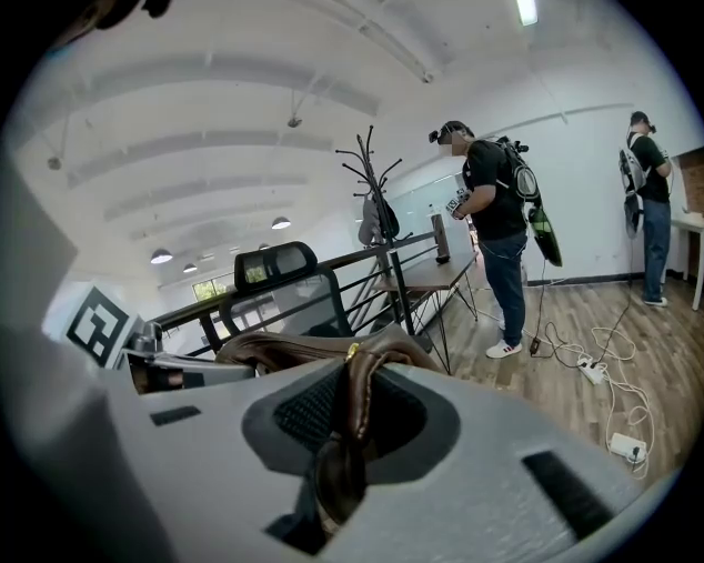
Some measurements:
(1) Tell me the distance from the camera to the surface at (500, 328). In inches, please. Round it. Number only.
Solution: 50
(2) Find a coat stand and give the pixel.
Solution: (378, 199)
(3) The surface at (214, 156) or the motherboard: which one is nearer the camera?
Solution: Not in frame.
